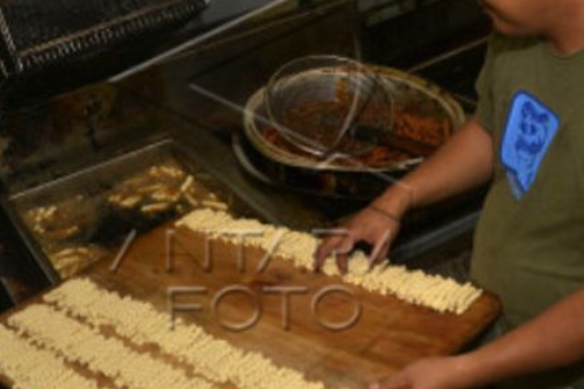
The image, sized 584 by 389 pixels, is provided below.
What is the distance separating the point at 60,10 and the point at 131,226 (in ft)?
2.47

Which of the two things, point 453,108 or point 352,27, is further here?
point 352,27

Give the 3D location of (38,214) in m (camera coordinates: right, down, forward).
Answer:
(-0.88, 0.07, 2.75)

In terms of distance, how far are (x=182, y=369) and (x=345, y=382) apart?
346mm

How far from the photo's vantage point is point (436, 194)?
2.12 meters

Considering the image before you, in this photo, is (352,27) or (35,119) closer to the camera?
(35,119)

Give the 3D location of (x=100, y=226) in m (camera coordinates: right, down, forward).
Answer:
(-0.65, 0.11, 2.70)

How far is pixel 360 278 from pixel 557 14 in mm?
729

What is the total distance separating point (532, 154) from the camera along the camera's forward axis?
173 centimetres

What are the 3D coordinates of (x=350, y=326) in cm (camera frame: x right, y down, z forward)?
(12, 28, 173)

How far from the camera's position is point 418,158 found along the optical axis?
2.67 m

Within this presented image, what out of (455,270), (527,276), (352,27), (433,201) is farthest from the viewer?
(352,27)

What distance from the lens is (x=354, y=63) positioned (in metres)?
3.18

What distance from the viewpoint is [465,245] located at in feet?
8.45

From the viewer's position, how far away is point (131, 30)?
8.43 feet

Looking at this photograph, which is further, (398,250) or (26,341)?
(398,250)

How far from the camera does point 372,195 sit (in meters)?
2.56

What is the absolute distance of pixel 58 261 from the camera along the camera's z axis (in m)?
2.47

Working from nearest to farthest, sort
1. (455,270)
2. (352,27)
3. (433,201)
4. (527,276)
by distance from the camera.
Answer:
1. (527,276)
2. (433,201)
3. (455,270)
4. (352,27)

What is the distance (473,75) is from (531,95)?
193cm

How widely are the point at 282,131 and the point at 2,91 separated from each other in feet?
3.23

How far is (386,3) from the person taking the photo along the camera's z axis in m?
3.68

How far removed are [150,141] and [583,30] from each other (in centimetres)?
183
